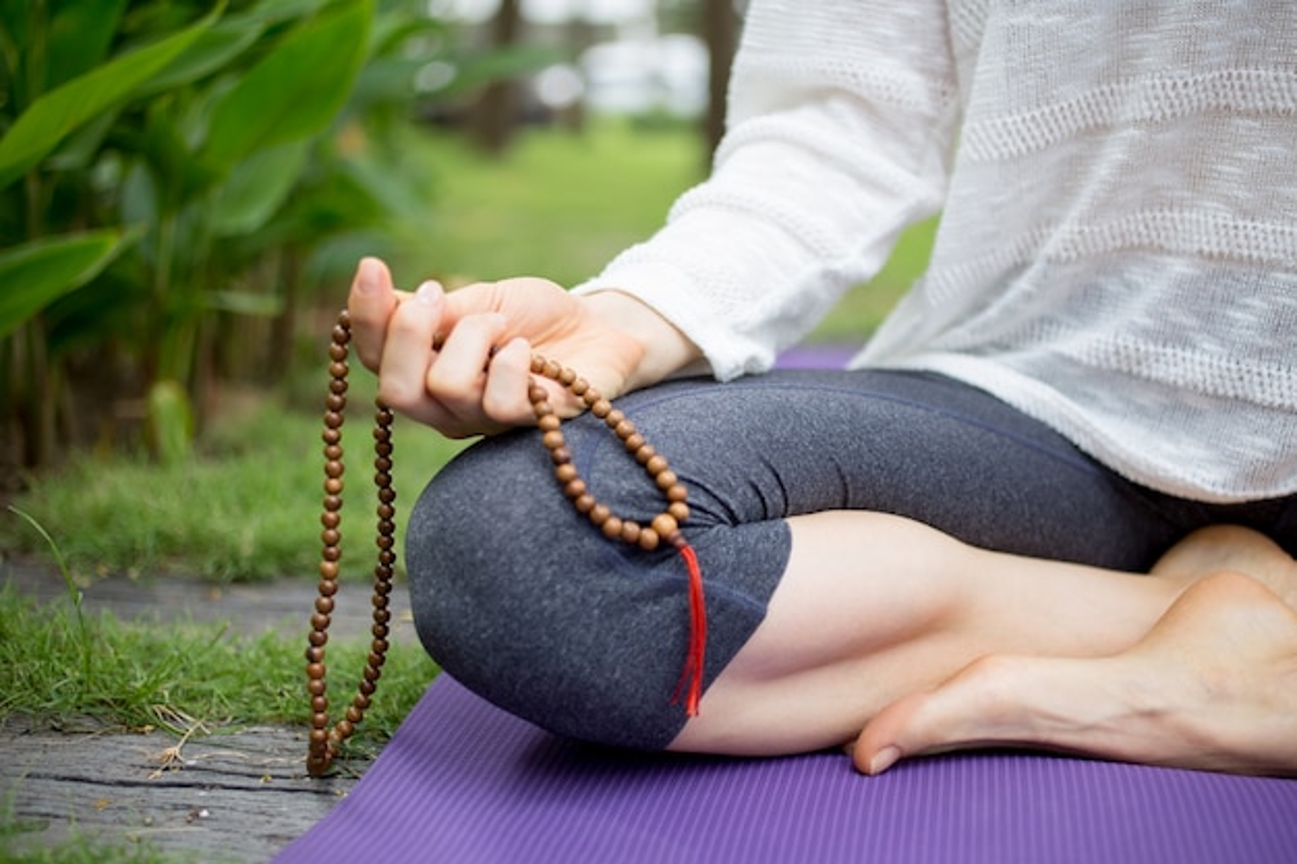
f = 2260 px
How far into the scene is the mala beads at column 332, row 556, counting from the camera?
[A] 42.9 in
[B] 12.9 in
[C] 23.5 in

[A] 42.9 in

